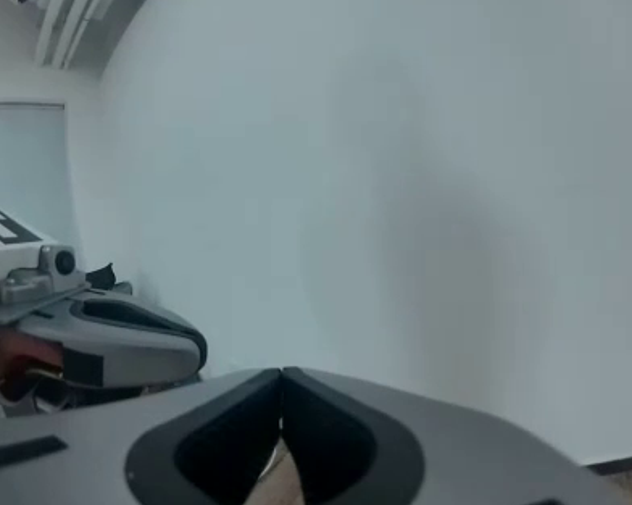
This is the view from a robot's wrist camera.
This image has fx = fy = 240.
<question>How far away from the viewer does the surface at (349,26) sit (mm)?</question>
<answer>519 mm</answer>
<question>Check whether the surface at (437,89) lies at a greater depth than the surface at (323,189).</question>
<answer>No</answer>
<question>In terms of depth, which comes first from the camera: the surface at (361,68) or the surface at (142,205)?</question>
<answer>The surface at (361,68)</answer>
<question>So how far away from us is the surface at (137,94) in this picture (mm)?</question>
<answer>983 mm</answer>
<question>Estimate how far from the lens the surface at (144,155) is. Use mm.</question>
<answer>1032 mm</answer>
